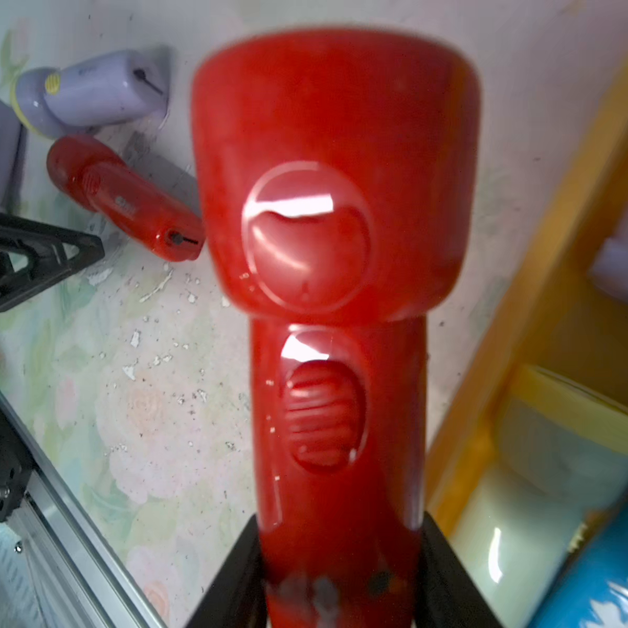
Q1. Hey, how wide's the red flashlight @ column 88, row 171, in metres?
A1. 0.033m.

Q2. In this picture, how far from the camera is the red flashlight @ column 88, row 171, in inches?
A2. 9.3in.

